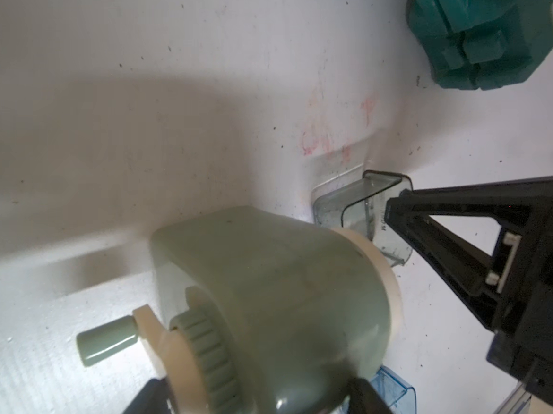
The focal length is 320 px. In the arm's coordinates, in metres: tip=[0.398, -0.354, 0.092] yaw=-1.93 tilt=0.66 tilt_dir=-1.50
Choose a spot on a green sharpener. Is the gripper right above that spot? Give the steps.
Green sharpener: pixel (272, 276)
Where the gripper would land: (258, 395)
Offset right in the image: about 0.006 m
Offset up in the image: about 0.034 m
Image right, in the arm's axes = (cos(yaw), sin(yaw)) = (cos(-1.93), sin(-1.93)) = (-0.352, -0.936)
Image up, in the arm's axes = (-sin(yaw), cos(yaw)) = (0.936, -0.352)
Move = offset right * image right + offset up * image up = 0.006 * (-0.352, -0.936) + 0.034 * (0.936, -0.352) = (0.030, -0.018) m
Target = tip + move = (0.398, -0.354) + (0.030, -0.018) = (0.428, -0.372) m
Length of the move = sqrt(0.030^2 + (-0.018)^2) = 0.035 m
Lined up (within 0.02 m)? 0.035 >= 0.02, so no
